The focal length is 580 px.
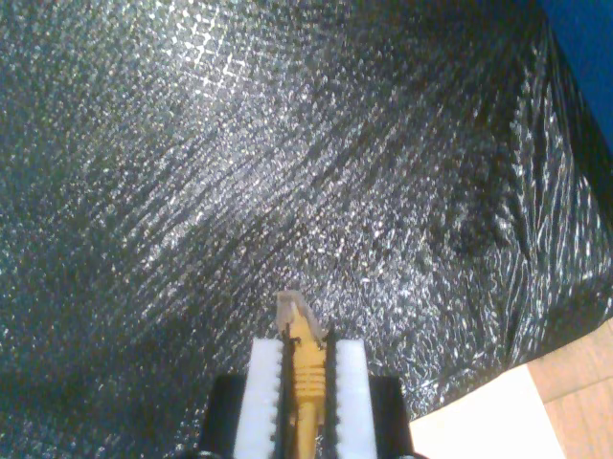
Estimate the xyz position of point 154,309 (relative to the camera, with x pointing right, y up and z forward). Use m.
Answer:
(-0.096, -0.049, 0.353)

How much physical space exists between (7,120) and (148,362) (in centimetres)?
17.1

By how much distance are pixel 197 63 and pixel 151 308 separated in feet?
0.510

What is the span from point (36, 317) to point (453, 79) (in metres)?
0.296

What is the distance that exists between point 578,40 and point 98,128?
0.306 m

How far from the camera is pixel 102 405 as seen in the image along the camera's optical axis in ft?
1.138

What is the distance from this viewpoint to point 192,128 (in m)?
0.366

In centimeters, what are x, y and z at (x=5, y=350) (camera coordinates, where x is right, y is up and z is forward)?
(-18.2, -7.3, 34.7)

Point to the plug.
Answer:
(292, 307)

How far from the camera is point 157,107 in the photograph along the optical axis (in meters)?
0.366

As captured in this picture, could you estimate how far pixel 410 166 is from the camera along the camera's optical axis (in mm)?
370

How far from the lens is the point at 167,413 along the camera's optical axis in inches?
13.70

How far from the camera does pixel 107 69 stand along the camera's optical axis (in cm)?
36.6

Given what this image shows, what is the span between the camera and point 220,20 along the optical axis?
0.373 metres

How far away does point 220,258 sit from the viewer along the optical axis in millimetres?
358

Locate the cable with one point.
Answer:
(304,382)
